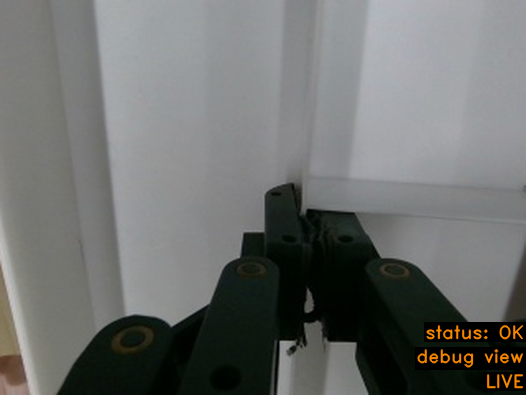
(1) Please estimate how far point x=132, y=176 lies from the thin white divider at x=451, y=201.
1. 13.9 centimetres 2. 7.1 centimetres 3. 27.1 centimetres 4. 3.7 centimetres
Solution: 1
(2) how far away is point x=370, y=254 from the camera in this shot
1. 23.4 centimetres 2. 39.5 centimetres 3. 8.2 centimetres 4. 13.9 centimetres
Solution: 3
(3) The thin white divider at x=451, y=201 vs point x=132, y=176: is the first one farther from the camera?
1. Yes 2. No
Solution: 2
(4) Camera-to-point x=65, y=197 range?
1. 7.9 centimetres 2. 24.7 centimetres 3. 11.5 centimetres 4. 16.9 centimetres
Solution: 4
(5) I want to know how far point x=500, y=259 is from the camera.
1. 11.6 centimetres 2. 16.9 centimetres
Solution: 2
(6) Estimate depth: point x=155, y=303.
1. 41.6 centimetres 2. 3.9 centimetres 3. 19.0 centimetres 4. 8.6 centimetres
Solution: 3
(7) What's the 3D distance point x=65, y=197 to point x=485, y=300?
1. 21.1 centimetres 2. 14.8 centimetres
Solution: 1
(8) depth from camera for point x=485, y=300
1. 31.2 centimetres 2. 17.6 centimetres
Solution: 2
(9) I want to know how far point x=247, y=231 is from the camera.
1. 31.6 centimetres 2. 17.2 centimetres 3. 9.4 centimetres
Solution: 2
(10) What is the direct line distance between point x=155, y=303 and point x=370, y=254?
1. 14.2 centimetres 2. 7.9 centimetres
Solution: 1
